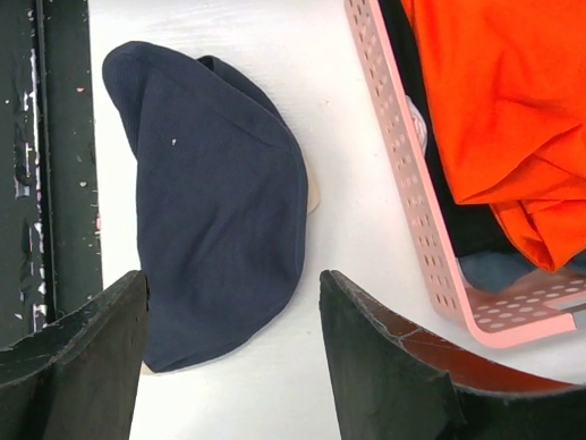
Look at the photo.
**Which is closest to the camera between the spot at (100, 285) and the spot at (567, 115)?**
the spot at (567, 115)

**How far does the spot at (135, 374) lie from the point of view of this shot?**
4.8 inches

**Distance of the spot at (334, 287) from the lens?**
5.1 inches

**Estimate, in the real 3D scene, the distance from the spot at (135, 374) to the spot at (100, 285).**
11.4 inches

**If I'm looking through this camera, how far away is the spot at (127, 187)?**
15.2 inches

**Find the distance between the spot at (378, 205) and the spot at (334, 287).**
11.0 inches

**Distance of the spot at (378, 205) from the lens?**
15.9 inches

